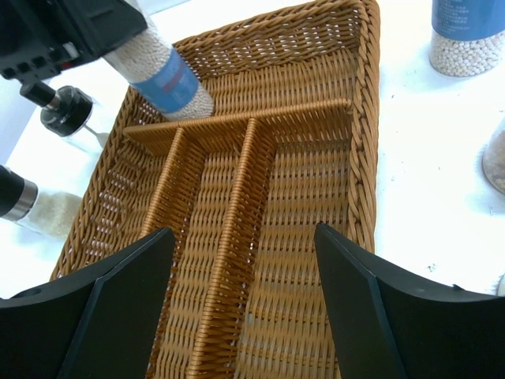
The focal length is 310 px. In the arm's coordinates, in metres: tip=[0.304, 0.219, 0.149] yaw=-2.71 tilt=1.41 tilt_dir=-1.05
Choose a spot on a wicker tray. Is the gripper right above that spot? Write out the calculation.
Wicker tray: at (242, 181)
Spot straight below the gripper: (316, 284)
Error right in the image ≈ -0.038 m
Error up in the image ≈ 0.077 m
Image right, in the arm's axes = (cos(yaw), sin(yaw)) = (cos(-2.71), sin(-2.71)) = (-0.908, -0.418)
Image up, in the arm's axes = (-sin(yaw), cos(yaw)) = (0.418, -0.908)
Move = error right × image right + error up × image up = -0.038 × (-0.908, -0.418) + 0.077 × (0.418, -0.908) = (0.067, -0.054) m
Goal = tip + move = (0.304, 0.219) + (0.067, -0.054) = (0.371, 0.165) m
Distance to move = √(0.067² + (-0.054)²) = 0.086 m
Lined up (within 0.02 m)? 0.086 ≥ 0.02, so no
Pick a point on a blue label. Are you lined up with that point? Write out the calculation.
Blue label: at (169, 90)
Spot straight below the gripper: (316, 284)
Error right in the image ≈ -0.114 m
Error up in the image ≈ 0.197 m
Image right, in the arm's axes = (cos(yaw), sin(yaw)) = (cos(-2.71), sin(-2.71)) = (-0.908, -0.418)
Image up, in the arm's axes = (-sin(yaw), cos(yaw)) = (0.418, -0.908)
Move = error right × image right + error up × image up = -0.114 × (-0.908, -0.418) + 0.197 × (0.418, -0.908) = (0.186, -0.131) m
Goal = tip + move = (0.304, 0.219) + (0.186, -0.131) = (0.490, 0.088) m
Distance to move = √(0.186² + (-0.131)²) = 0.228 m
Lined up (within 0.02 m)? 0.228 ≥ 0.02, so no
